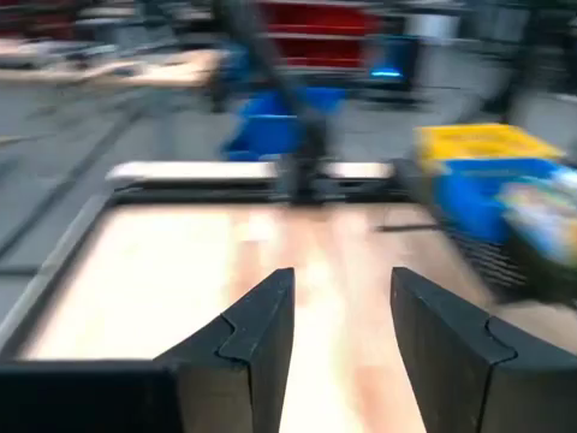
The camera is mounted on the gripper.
> Of the surface at (481,403) and the surface at (180,176), which lies nearer to the camera?
Options: the surface at (180,176) | the surface at (481,403)
the surface at (481,403)
> Of the surface at (547,232) and the surface at (232,31), which lies nearer to the camera?
Options: the surface at (232,31) | the surface at (547,232)
the surface at (547,232)
> Of the surface at (275,295) and the surface at (117,52), which lies nearer to the camera?
Options: the surface at (117,52) | the surface at (275,295)
the surface at (275,295)
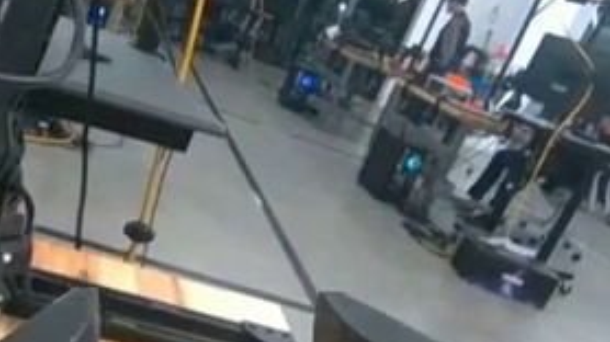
> Of the surface at (534,222) and the surface at (284,66), which lies nearer to the camera?
Options: the surface at (284,66) | the surface at (534,222)
the surface at (534,222)
> Of the surface at (363,321) and the surface at (428,90), which lies nearer to the camera?
Options: the surface at (363,321) | the surface at (428,90)
the surface at (363,321)
